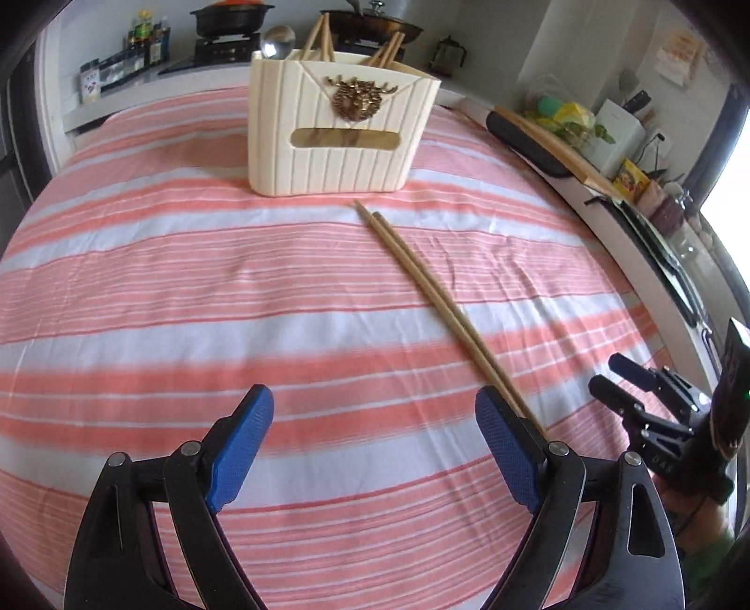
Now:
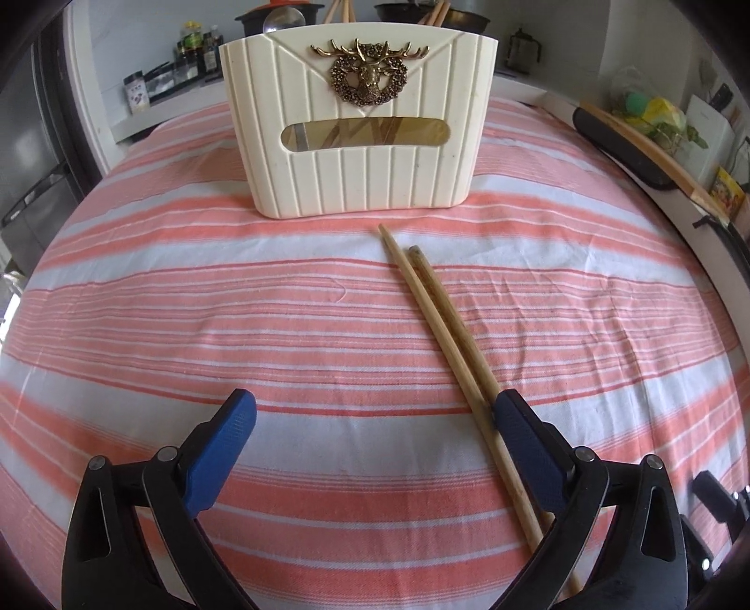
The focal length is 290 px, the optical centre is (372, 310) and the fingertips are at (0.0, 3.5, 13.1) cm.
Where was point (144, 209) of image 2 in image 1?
[137, 188]
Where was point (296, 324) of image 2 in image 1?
[311, 260]
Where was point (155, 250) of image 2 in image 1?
[165, 219]
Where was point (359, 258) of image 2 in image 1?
[342, 221]
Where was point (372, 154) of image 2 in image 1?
[348, 153]
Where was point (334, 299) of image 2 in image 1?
[332, 245]
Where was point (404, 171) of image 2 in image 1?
[367, 166]
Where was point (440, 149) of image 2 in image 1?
[392, 152]
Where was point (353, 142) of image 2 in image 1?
[328, 143]
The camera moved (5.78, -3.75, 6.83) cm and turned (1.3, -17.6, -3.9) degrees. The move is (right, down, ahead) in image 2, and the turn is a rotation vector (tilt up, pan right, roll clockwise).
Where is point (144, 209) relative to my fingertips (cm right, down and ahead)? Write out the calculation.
Same point in image 1: (137, 188)
Lens distortion: significant, but it mostly cancels in the depth
Without the rotation = (137, 188) rotated by (-1.3, 17.6, 3.9) degrees = (266, 204)
Disparity in x = 266 - 144 = 122 px
Pixels from centre = 266 - 372 = -106 px
Depth = (focal length × move right - pixels from centre × move ahead) / disparity = (290 × 5.78 - (-106) × 6.83) / 122 = (1676.2 - (-723.98)) / 122 = 2400.18 / 122 = 19.7 cm
Right of the camera ≈ -21.4 cm
Down from the camera ≈ -9.4 cm
From the fingertips = (right, down, depth) - fingertips = (-21.4, -9.4, 19.7) - (0.0, 3.5, 13.1) = (-21.4, -12.9, 6.6) cm
Would closing now pinch that exact spot? no
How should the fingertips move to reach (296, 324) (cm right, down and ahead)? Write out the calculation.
Same point in image 1: (311, 260)
Lens distortion: small
Without the rotation = (311, 260) rotated by (-1.3, 17.6, 3.9) degrees = (404, 267)
Disparity in x = 404 - 296 = 108 px
Pixels from centre = 404 - 372 = 32 px
Depth = (focal length × move right - pixels from centre × move ahead) / disparity = (290 × 5.78 - 32 × 6.83) / 108 = (1676.2 - 218.56) / 108 = 1457.64 / 108 = 13.5 cm
Right of the camera = (x - centre x) × depth / focal length = (296 - 372) × 13.5 / 290 = -3.5 cm
Down from the camera = (y - centre y) × depth / focal length = (324 - 310) × 13.5 / 290 = 0.7 cm
From the fingertips = (right, down, depth) - fingertips = (-3.5, 0.7, 13.5) - (0.0, 3.5, 13.1) = (-3.5, -2.8, 0.4) cm
Would closing now pinch that exact spot? no
